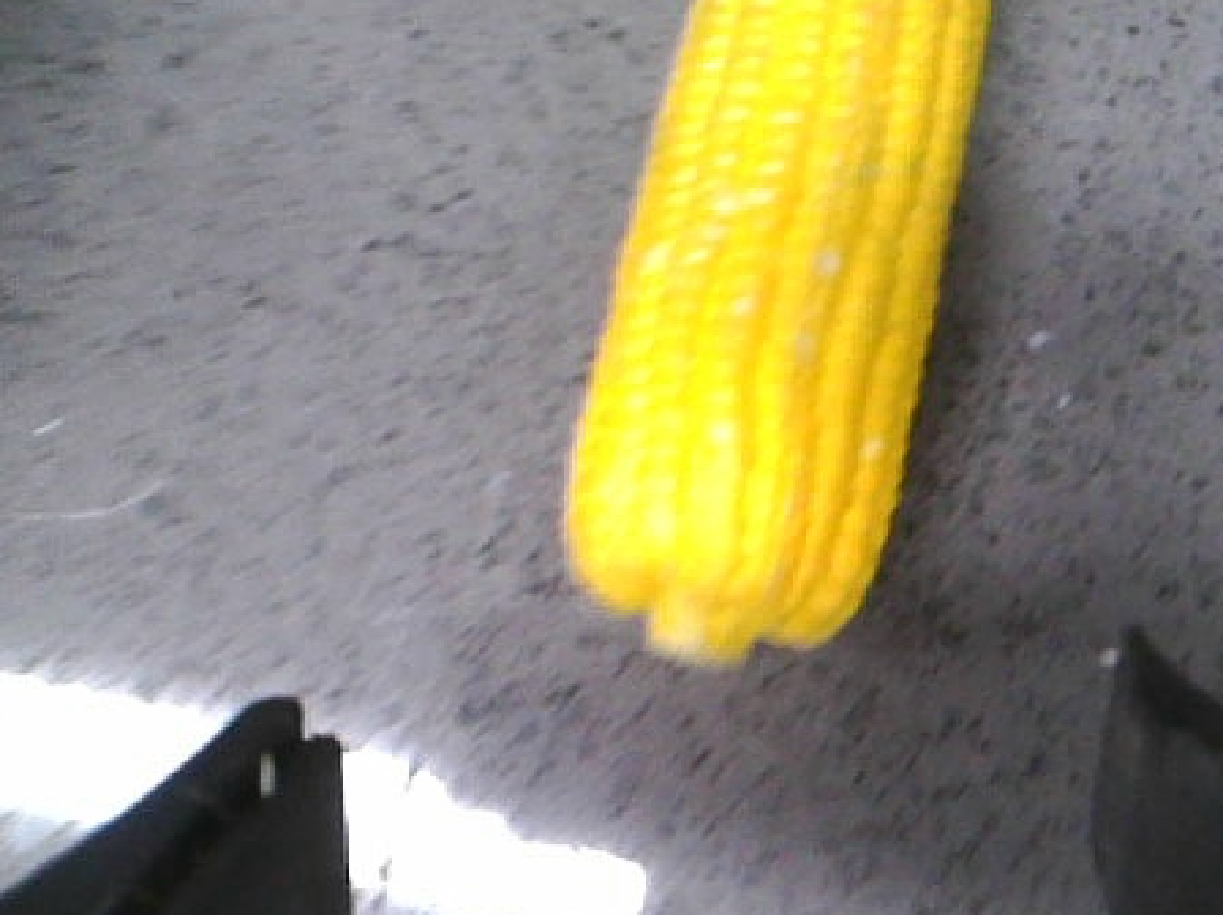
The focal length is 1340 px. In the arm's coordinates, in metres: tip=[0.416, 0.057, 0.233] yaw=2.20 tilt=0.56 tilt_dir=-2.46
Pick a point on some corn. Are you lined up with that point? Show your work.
Corn: pixel (742, 434)
Spot straight below the gripper: (742, 738)
Gap right in the image ≈ 0.002 m
Gap up in the image ≈ 0.044 m
Image right, in the arm's axes = (cos(yaw), sin(yaw)) = (cos(2.20), sin(2.20)) = (-0.589, 0.808)
Image up, in the arm's axes = (-sin(yaw), cos(yaw)) = (-0.808, -0.589)
Move = gap right × image right + gap up × image up = 0.002 × (-0.589, 0.808) + 0.044 × (-0.808, -0.589) = (-0.037, -0.024) m
New position = tip + move = (0.416, 0.057) + (-0.037, -0.024) = (0.379, 0.033) m
Distance to move = √((-0.037)² + (-0.024)²) = 0.044 m
Lined up (within 0.02 m)? 0.044 ≥ 0.02, so no
